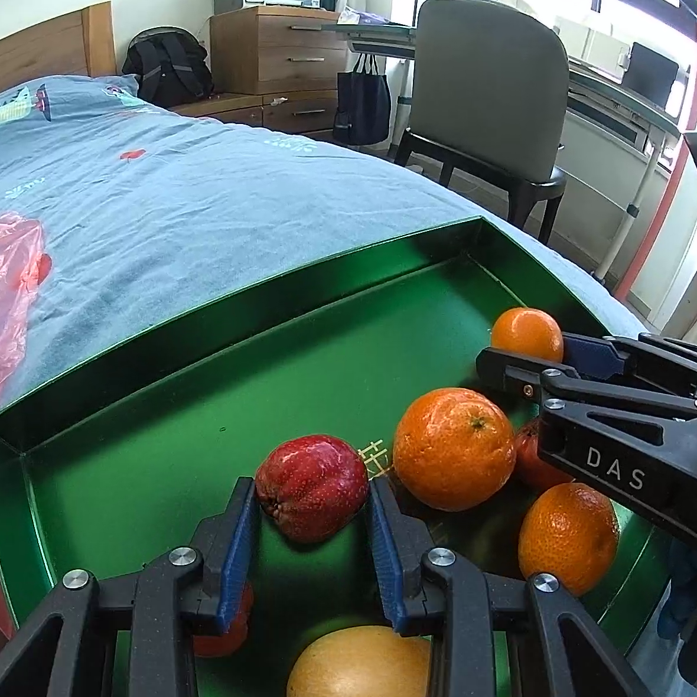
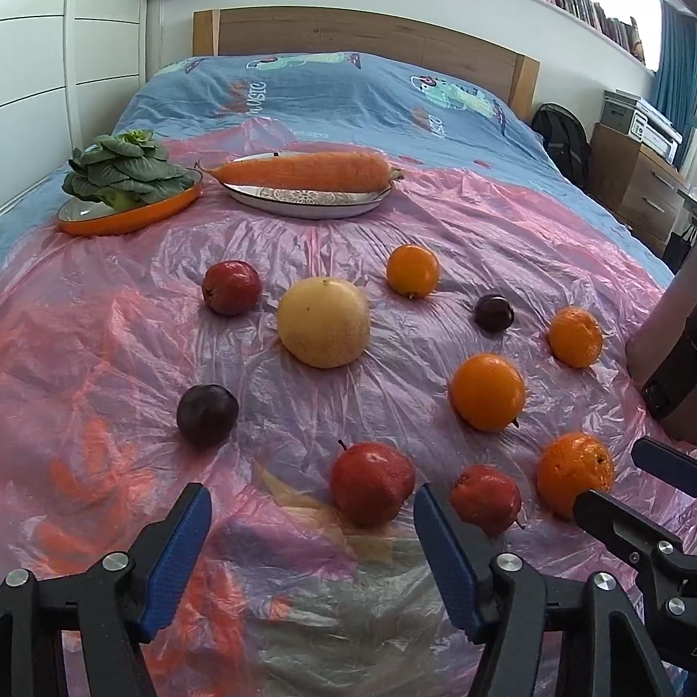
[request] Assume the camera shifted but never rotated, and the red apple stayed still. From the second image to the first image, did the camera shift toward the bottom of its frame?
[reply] No
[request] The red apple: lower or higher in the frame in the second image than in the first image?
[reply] Higher
